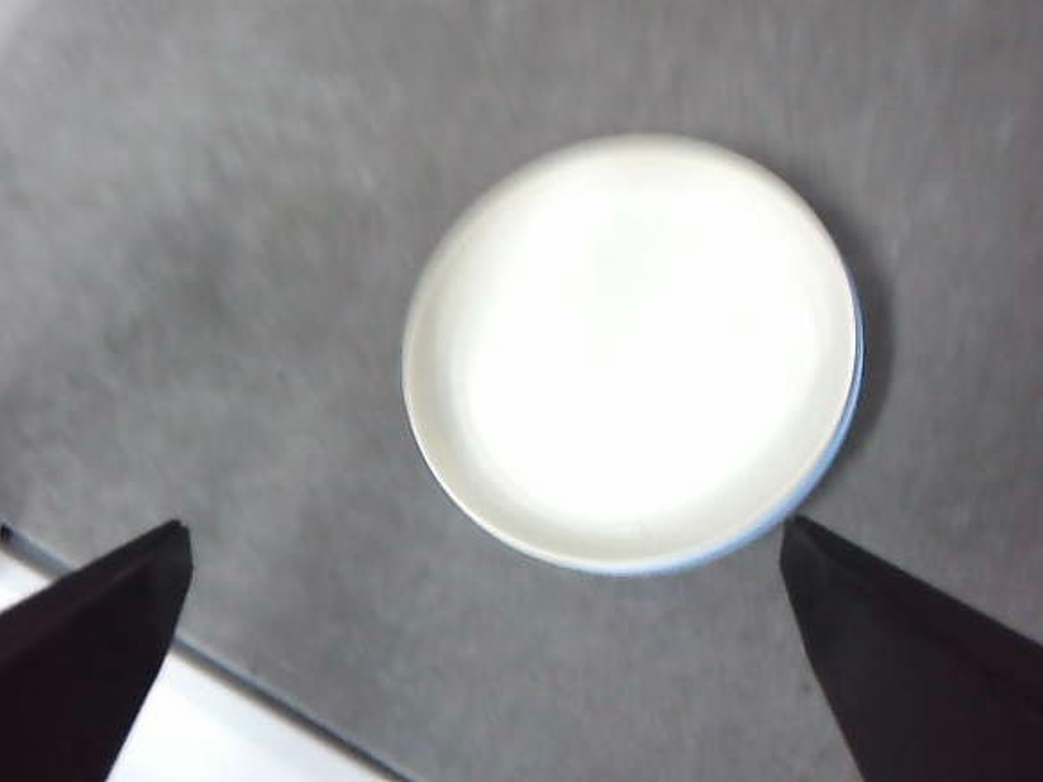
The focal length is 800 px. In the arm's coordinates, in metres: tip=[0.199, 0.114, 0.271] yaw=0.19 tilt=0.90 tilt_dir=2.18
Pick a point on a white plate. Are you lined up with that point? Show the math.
White plate: at (633, 334)
Where the gripper would land, going straight down: (766, 656)
Error right in the image ≈ -0.040 m
Error up in the image ≈ 0.144 m
Image right, in the arm's axes = (cos(yaw), sin(yaw)) = (cos(0.19), sin(0.19)) = (0.982, 0.189)
Image up, in the arm's axes = (-sin(yaw), cos(yaw)) = (-0.189, 0.982)
Move = error right × image right + error up × image up = -0.040 × (0.982, 0.189) + 0.144 × (-0.189, 0.982) = (-0.066, 0.134) m
Target = tip + move = (0.199, 0.114) + (-0.066, 0.134) = (0.133, 0.248) m
Length of the move = √((-0.066)² + 0.134²) = 0.149 m
Lined up (within 0.02 m)? 0.149 ≥ 0.02, so no
